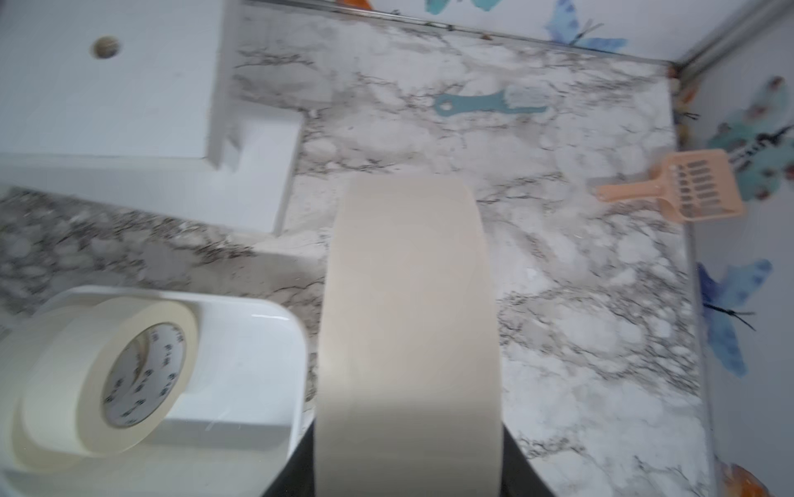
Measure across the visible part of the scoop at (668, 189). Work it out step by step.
Real span ≈ 8.4 cm
Edges: (664, 157), (672, 221)
Apparent span = sqrt((672 - 664)^2 + (221 - 157)^2) = 64 px
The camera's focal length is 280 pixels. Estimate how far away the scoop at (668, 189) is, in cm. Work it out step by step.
Distance from the camera = focal length * real span / apparent span = 280 * 8.4 / 64 = 36.8 cm
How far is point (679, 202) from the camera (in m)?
0.386
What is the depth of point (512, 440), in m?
0.065
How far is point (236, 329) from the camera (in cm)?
30.9
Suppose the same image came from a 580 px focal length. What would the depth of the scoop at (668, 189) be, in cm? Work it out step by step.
Distance from the camera = focal length * real span / apparent span = 580 * 8.4 / 64 = 76.1 cm
